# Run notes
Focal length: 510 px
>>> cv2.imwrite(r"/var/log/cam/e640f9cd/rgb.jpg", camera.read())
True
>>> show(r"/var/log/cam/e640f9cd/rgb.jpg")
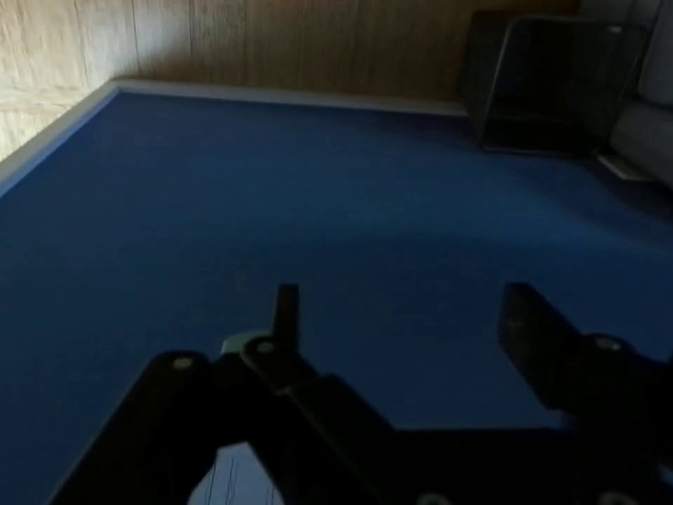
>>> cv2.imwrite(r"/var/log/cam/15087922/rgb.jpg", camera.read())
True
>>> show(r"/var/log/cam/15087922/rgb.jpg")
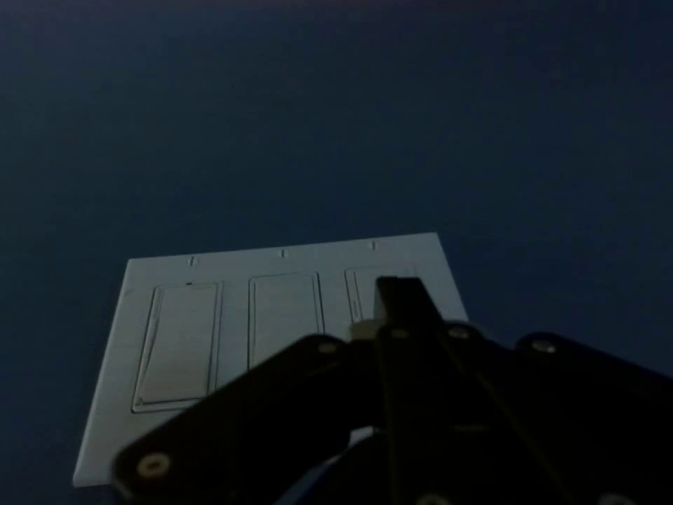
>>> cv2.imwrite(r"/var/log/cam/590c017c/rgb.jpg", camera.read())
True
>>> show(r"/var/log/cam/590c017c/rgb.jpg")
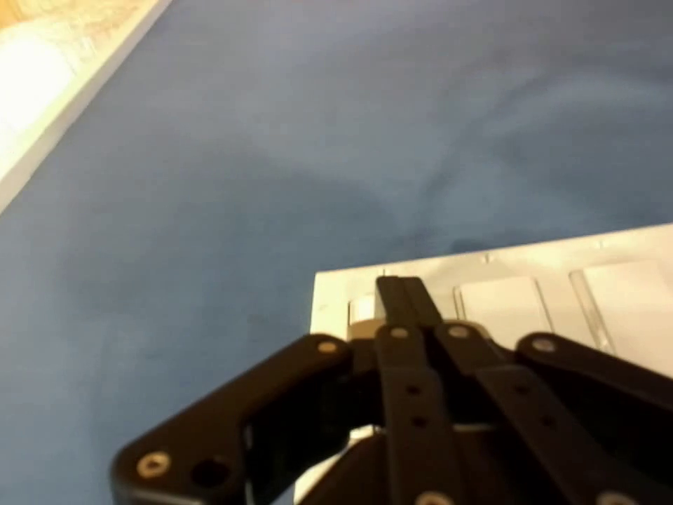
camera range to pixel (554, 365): 11.6cm
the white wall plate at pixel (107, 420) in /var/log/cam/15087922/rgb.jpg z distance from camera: 19.8cm
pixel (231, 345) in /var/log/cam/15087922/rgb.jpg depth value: 22.0cm
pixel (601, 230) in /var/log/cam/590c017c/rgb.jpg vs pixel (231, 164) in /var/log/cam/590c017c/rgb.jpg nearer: pixel (601, 230) in /var/log/cam/590c017c/rgb.jpg
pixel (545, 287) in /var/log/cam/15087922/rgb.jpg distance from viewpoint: 24.6cm
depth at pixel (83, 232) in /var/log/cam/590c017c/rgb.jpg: 35.9cm
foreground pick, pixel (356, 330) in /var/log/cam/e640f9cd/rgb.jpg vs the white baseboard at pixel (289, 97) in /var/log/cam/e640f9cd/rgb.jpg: pixel (356, 330) in /var/log/cam/e640f9cd/rgb.jpg
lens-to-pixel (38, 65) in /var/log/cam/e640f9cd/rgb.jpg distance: 128.1cm
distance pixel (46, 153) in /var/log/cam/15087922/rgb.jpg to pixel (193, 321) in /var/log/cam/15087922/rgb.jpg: 20.3cm
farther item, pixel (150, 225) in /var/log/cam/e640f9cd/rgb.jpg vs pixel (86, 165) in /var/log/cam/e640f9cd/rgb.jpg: pixel (86, 165) in /var/log/cam/e640f9cd/rgb.jpg
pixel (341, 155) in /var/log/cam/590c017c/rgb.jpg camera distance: 33.9cm
